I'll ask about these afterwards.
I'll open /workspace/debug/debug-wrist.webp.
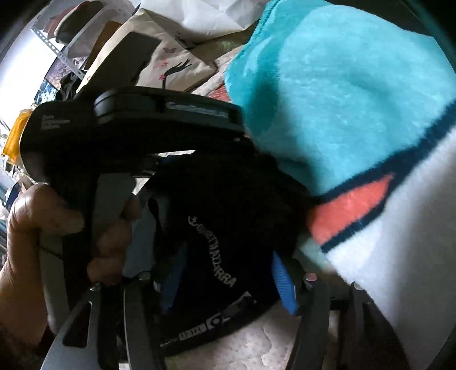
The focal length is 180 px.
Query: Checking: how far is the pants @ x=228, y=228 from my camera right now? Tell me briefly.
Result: 12.0 cm from the camera.
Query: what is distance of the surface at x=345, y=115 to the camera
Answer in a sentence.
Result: That's 7.3 cm.
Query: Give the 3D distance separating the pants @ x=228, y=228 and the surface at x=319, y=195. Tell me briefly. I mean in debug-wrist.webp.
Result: Best guess: 6.5 cm.
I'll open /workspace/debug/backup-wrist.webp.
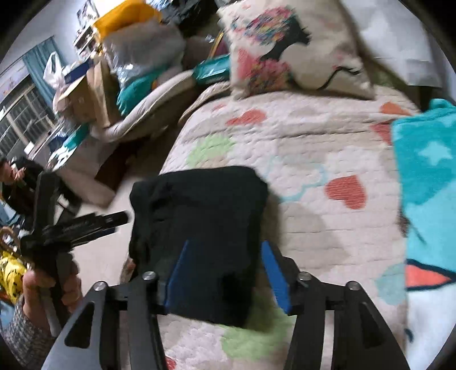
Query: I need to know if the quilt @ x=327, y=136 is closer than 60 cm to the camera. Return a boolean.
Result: true
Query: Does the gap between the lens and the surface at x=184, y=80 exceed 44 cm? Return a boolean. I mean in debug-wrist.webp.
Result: false
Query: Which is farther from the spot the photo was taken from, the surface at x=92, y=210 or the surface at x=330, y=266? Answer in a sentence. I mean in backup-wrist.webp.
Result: The farther one is the surface at x=92, y=210.
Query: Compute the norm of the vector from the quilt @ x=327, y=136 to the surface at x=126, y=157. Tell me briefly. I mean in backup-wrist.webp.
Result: Roughly 130.9 cm.
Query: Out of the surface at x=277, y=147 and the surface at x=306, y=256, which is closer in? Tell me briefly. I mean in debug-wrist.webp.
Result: The surface at x=306, y=256, I think.
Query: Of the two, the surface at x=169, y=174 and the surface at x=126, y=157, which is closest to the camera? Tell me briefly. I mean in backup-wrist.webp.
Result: Going with the surface at x=169, y=174.
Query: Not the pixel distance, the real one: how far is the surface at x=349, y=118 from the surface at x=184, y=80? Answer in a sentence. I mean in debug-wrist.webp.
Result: That's roughly 37.8 cm.
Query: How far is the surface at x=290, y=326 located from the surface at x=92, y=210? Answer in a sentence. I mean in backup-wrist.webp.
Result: It's about 149.1 cm.
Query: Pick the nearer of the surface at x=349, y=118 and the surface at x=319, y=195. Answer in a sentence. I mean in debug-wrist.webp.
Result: The surface at x=349, y=118 is nearer.
